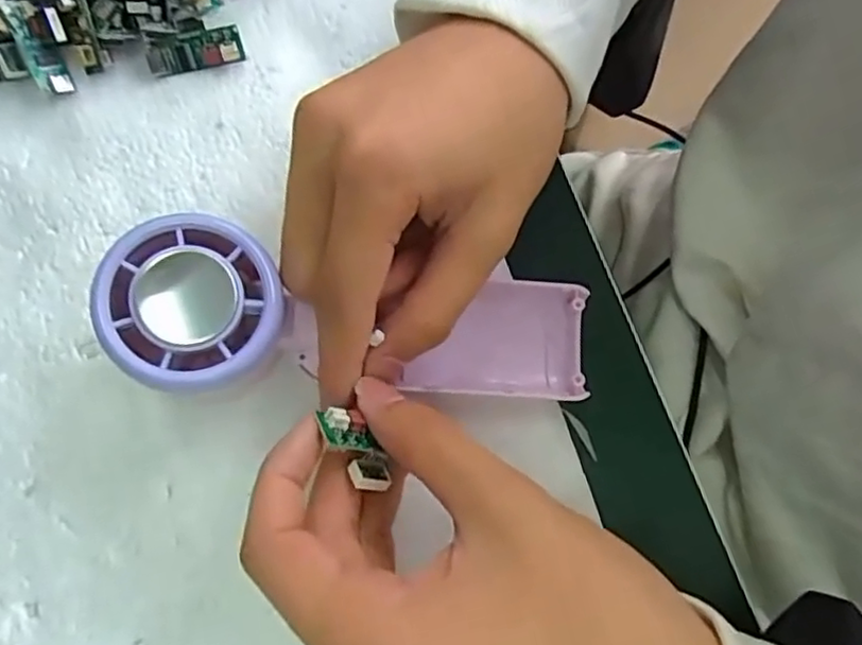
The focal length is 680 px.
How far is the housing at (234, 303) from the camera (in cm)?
23.1
